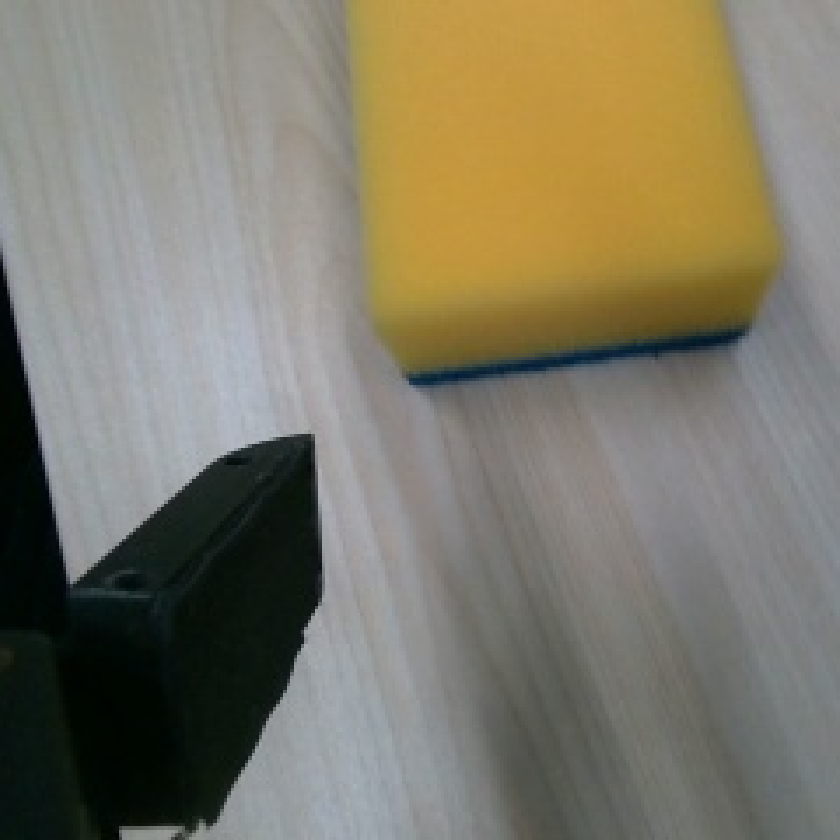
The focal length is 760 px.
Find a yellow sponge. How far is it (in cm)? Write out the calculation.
Location: (575, 239)
Edge pixels: (361, 193), (762, 164)
Apparent span = √((762 − 361)² + (193 − 164)²) = 402 px
Actual span ≈ 7.0 cm
Depth = focal length × actual span / apparent span = 760 × 7.0 / 402 = 13.2 cm
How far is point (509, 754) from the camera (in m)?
0.138
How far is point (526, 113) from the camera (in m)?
0.134
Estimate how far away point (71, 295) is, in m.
0.167
